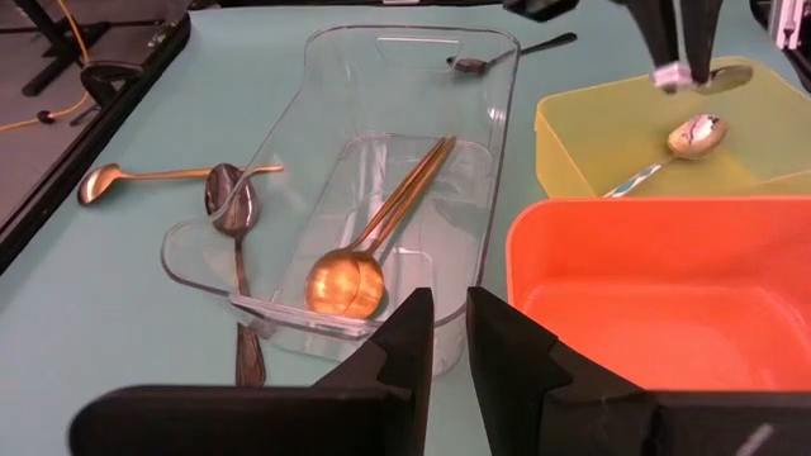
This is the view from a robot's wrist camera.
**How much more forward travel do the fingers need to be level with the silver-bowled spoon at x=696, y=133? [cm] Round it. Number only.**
25

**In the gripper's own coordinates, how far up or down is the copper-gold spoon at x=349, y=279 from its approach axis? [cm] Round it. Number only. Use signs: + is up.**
-7

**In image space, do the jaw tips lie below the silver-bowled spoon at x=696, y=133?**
yes

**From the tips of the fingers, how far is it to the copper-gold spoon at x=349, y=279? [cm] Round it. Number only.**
18

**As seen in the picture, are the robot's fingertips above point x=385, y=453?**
yes

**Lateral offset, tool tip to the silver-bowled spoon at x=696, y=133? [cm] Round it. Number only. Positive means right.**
23

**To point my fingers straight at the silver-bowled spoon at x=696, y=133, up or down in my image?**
up

